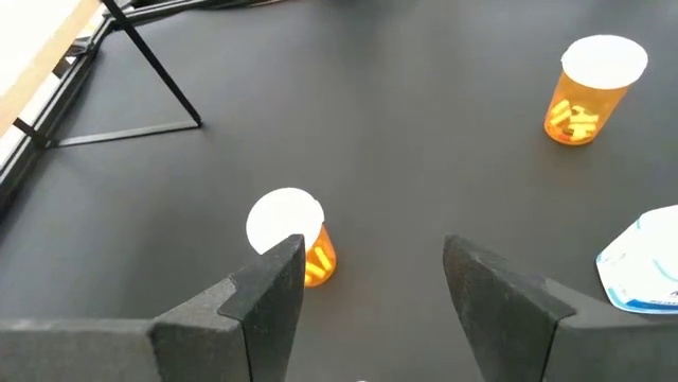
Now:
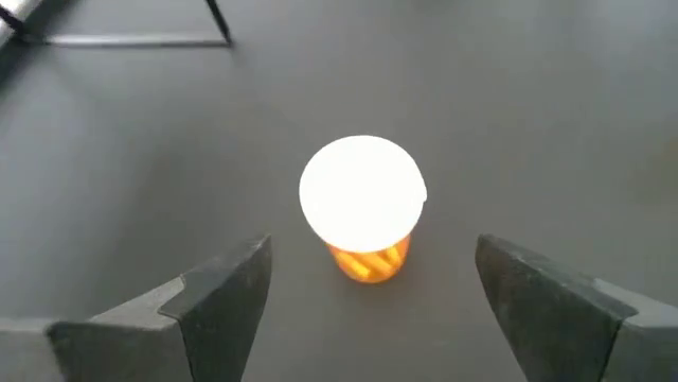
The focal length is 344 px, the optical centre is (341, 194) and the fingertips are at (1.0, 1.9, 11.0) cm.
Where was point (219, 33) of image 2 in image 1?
[192, 119]
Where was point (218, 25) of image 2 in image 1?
[190, 113]
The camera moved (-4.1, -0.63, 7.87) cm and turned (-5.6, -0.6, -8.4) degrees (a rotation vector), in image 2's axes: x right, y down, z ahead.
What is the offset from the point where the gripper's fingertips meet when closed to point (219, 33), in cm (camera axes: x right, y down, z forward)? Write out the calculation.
In image 1: (192, 119)
Lens distortion: small
Corrected for the turn = (192, 119) rotated by (5.6, 0.6, 8.4) degrees = (207, 62)
Disparity in y = 62 − 33 = 29 px
Pixels from centre = 62 − 194 = -132 px
Depth = (focal length × move down − pixels from centre × move ahead) / disparity = (344 × (-0.63) − (-132) × 7.87) / 29 = (-216.72 − (-1038.84)) / 29 = 822.12 / 29 = 28.3 cm
Right of the camera ≈ -10.2 cm
Down from the camera ≈ -13.4 cm
From the fingertips = (right, down, depth) − fingertips = (-10.2, -13.4, 28.3) − (1.0, 1.9, 11.0) = (-11.2, -15.3, 17.3) cm
Would closing now pinch that exact spot? no
